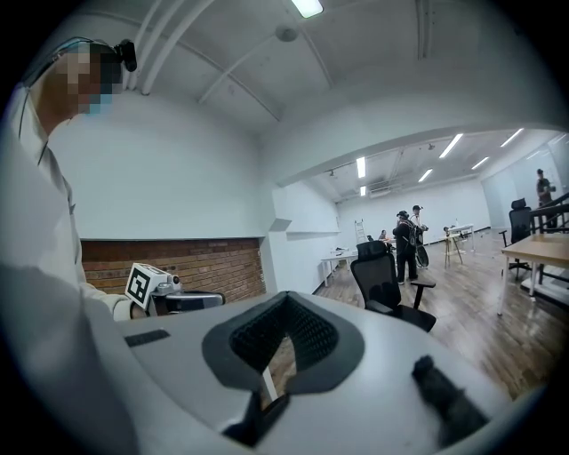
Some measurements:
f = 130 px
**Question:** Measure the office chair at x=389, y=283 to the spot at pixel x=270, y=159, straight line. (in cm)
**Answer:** 219.4 centimeters

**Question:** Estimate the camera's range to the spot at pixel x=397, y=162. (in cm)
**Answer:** 367.2 centimeters

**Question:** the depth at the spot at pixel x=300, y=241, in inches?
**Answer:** 115.6 inches

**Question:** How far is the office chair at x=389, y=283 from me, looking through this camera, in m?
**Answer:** 1.105 meters

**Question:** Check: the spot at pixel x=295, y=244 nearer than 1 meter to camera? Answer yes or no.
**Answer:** no

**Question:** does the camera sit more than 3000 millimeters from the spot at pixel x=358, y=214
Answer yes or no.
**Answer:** yes

